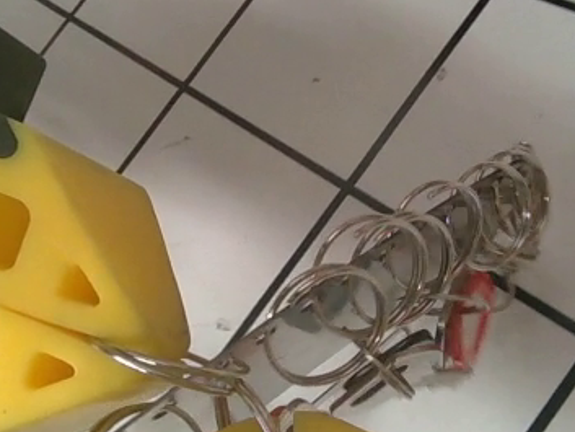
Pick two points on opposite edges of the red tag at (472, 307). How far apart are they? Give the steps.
Actual size ≈ 3.1 cm
Edges: (457, 367), (481, 272)
Size in pixels = √((481 − 457)² + (367 − 272)²) = 98 px
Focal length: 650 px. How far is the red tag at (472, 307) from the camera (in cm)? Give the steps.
Depth = focal length × actual size / size in pixels = 650 × 3.1 / 98 = 20.6 cm
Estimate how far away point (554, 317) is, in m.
0.200
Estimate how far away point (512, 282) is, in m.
0.209
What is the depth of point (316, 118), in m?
0.262
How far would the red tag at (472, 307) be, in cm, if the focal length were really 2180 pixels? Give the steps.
Depth = focal length × actual size / size in pixels = 2180 × 3.1 / 98 = 69.0 cm
